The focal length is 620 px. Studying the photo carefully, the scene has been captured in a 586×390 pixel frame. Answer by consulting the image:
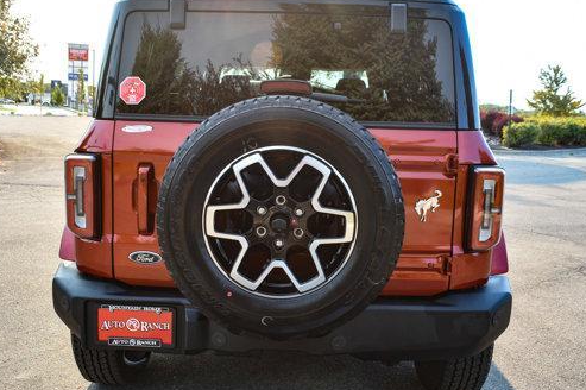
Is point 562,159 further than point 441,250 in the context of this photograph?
Yes

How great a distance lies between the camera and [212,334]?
2.62m

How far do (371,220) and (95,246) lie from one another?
4.17 ft

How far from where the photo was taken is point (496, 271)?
2971 mm

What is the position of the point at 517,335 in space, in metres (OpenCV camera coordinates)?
(1.56, 0.98, 4.34)

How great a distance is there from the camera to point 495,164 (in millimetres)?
2773

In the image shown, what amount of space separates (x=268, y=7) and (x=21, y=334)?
2697mm

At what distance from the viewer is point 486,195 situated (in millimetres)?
2731

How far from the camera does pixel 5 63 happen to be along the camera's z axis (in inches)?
840

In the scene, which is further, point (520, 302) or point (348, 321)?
point (520, 302)

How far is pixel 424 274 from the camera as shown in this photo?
2.75 metres

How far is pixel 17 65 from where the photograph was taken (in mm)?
22078

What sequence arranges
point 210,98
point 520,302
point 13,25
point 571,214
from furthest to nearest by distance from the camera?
point 13,25, point 571,214, point 520,302, point 210,98

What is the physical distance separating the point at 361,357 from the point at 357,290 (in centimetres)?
49

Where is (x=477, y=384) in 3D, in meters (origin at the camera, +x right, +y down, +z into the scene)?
(0.93, 0.96, 3.15)

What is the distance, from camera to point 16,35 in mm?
22051

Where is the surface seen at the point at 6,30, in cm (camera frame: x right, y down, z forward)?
(-1015, -583, 2167)

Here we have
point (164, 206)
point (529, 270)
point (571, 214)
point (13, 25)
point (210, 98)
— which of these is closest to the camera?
point (164, 206)

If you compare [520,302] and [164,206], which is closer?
[164,206]

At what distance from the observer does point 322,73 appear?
286cm

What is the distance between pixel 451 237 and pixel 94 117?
5.67 feet

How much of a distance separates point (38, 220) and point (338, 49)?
6.35 metres

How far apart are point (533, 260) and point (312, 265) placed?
16.0ft
